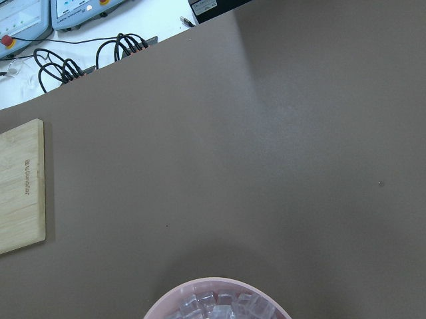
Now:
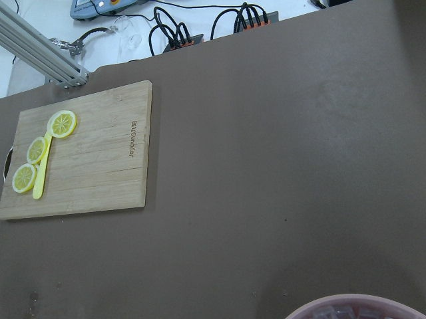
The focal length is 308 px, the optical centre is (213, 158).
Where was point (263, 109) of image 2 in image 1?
[141, 129]
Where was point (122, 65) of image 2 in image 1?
[14, 107]
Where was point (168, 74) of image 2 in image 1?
[56, 109]
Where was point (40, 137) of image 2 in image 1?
out of view
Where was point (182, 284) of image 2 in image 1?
[85, 306]
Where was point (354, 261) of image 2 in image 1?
[224, 250]
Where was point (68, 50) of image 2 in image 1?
out of view
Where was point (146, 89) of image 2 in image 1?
[35, 127]
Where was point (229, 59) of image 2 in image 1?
[109, 88]
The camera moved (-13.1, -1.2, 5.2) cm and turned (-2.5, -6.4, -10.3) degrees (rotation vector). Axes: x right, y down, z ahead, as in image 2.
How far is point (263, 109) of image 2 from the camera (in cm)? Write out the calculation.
Same point in image 1: (141, 129)
Lens distortion: small
Without the rotation = (141, 129) rotated by (2.5, 6.4, 10.3) degrees = (183, 107)
Shift in x = 183 - 263 = -80 px
Pixels from centre = 183 - 213 = -30 px
Depth = (focal length · move right - pixels from centre · move ahead) / shift = (308 · (-13.1) - (-30) · 5.2) / (-80) = (-4034.8 - (-156)) / (-80) = -3878.8 / (-80) = 48.5 cm
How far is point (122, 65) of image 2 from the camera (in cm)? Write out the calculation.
Same point in image 1: (14, 107)
Lens distortion: small
Without the rotation = (14, 107) rotated by (2.5, 6.4, 10.3) degrees = (70, 66)
Shift in x = 70 - 122 = -52 px
Pixels from centre = 70 - 213 = -143 px
Depth = (focal length · move right - pixels from centre · move ahead) / shift = (308 · (-13.1) - (-143) · 5.2) / (-52) = (-4034.8 - (-743.6)) / (-52) = -3291.2 / (-52) = 63.3 cm
